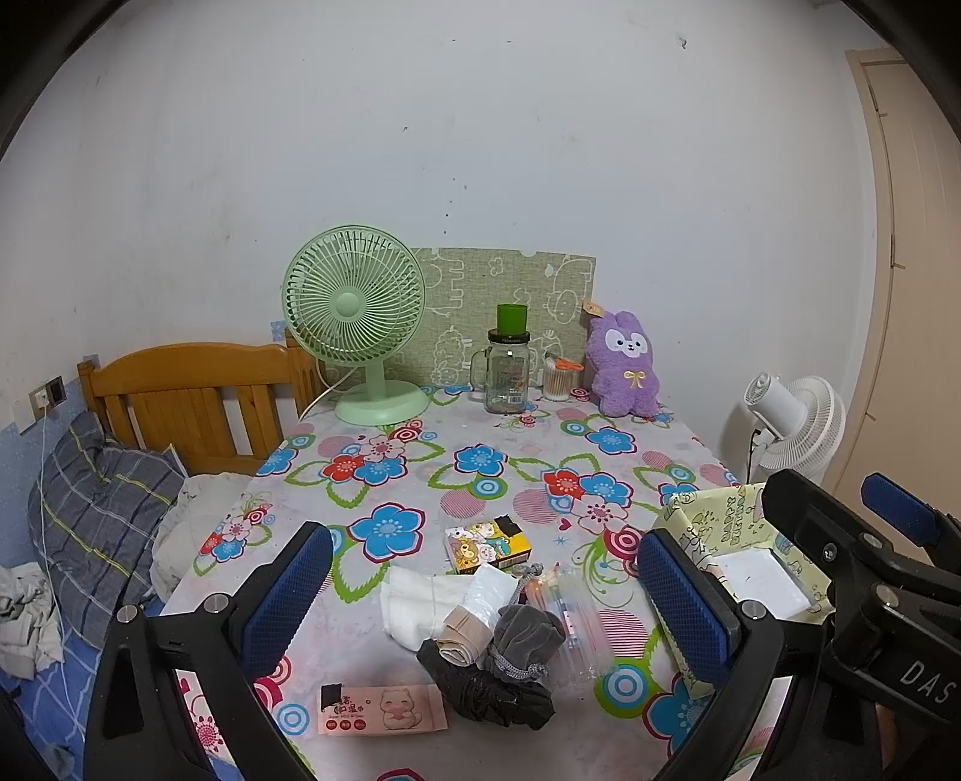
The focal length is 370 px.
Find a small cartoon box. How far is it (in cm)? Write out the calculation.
Location: (487, 543)
Opposite edges: (450, 556), (525, 537)
Apparent size = sqrt((525 - 450)^2 + (556 - 537)^2) = 77 px
True size: about 7.3 cm
Distance = focal length * true size / apparent size = 370 * 7.3 / 77 = 35.1 cm
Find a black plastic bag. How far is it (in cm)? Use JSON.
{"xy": [487, 685], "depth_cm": 18.6}
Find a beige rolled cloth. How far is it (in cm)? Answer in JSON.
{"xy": [458, 631], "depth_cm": 21.0}
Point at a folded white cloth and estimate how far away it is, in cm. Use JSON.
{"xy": [415, 607], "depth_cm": 24.8}
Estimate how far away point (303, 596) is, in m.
0.086
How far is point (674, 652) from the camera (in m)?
0.227
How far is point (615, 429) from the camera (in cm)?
60.4
